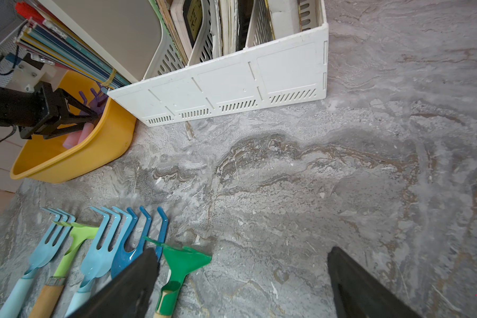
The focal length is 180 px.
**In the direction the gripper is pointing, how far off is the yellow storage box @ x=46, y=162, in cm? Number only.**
20.6

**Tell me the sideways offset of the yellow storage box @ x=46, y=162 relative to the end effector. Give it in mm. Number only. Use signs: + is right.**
-346

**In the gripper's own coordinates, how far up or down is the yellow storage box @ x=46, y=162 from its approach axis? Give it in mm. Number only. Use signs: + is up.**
-59

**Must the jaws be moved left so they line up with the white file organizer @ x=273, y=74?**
No

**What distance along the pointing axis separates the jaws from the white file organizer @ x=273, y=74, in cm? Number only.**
17.7

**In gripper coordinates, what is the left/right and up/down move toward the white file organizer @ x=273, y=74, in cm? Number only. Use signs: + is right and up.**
[3.4, 7.5]

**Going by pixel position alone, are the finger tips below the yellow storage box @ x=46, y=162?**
Yes

